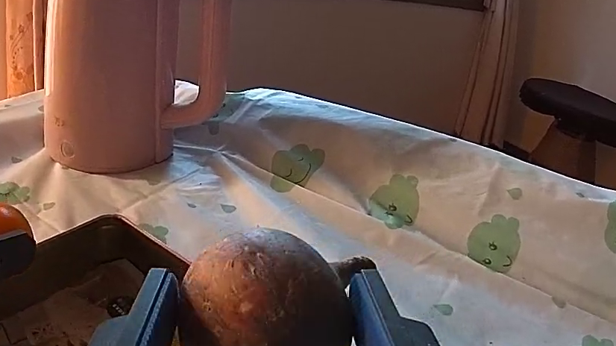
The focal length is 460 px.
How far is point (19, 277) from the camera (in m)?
0.236
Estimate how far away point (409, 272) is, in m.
0.315
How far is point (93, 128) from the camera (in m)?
0.399
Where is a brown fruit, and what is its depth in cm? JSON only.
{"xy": [265, 325], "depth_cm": 9.7}
